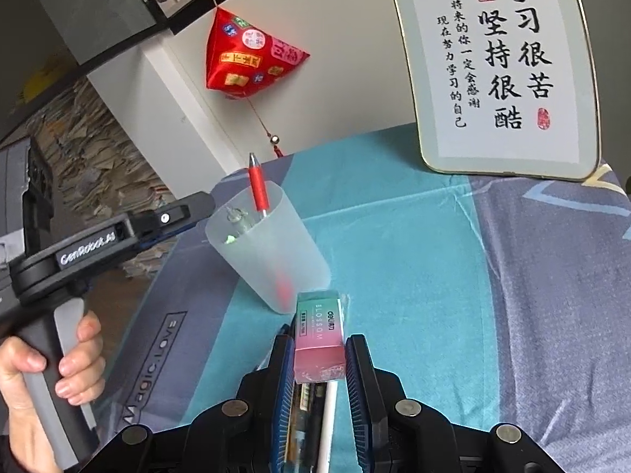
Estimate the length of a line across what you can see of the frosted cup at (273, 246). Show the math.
Actual size: about 6.5 cm
Edge pixels: (238, 273), (304, 224)
Size in pixels = sqrt((304 - 238)^2 + (273 - 224)^2) = 82 px
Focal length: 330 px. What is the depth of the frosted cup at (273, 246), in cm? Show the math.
Depth = focal length * actual size / size in pixels = 330 * 6.5 / 82 = 26.2 cm
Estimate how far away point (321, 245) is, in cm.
34.0
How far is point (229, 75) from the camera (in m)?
0.50
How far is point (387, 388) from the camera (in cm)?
9.0
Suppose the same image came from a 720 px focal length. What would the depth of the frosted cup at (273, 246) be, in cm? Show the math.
Depth = focal length * actual size / size in pixels = 720 * 6.5 / 82 = 57.1 cm
